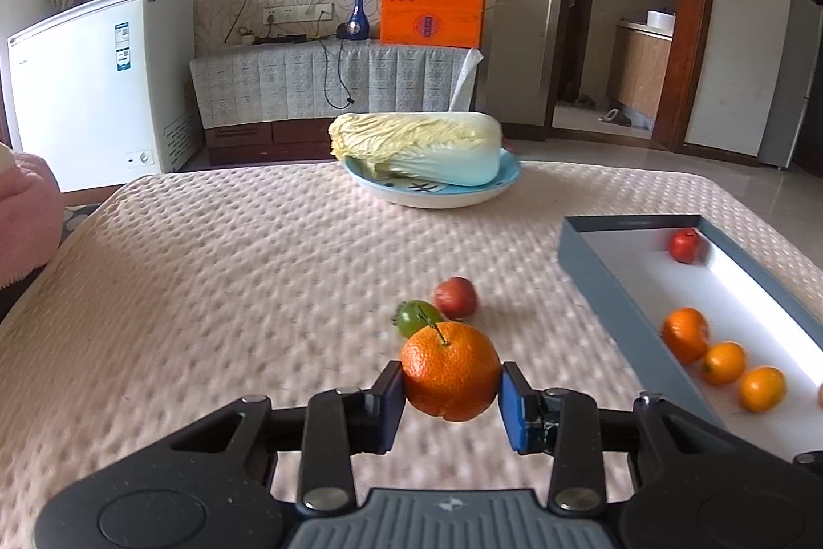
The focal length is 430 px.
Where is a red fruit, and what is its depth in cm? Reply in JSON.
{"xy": [455, 299], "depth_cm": 28.8}
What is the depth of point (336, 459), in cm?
7.1
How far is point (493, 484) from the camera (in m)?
0.200
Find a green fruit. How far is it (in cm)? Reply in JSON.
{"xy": [414, 314], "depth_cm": 27.3}
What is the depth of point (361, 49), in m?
1.489
